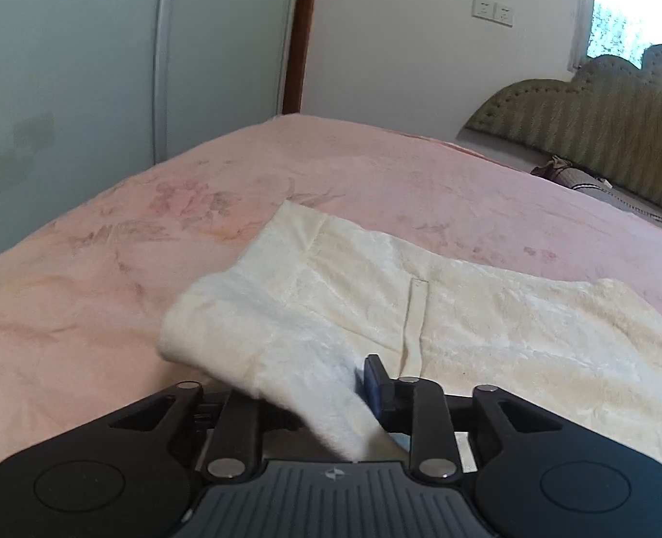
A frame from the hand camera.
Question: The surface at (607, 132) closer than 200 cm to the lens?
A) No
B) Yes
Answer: B

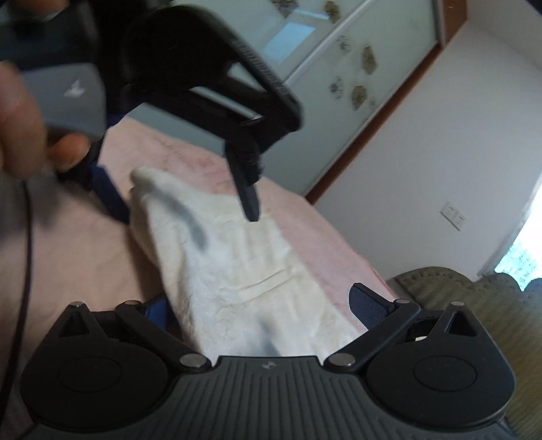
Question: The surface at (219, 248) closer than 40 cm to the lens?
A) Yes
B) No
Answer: A

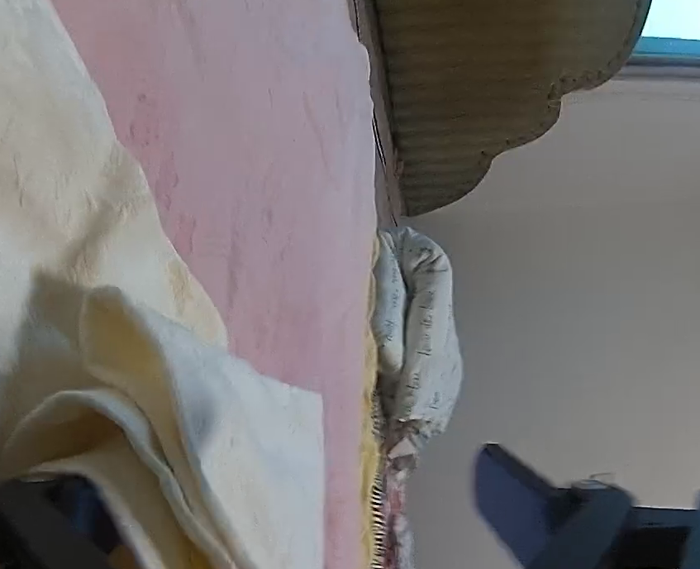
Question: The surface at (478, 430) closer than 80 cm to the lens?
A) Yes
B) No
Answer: B

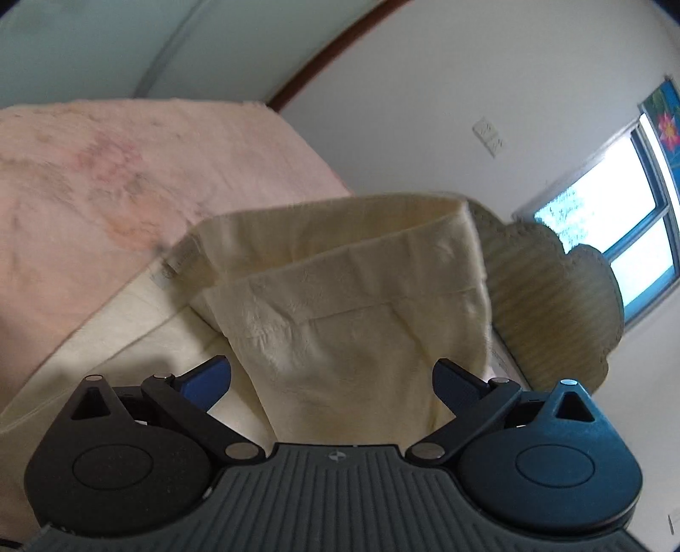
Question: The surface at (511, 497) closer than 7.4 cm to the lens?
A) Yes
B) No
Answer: A

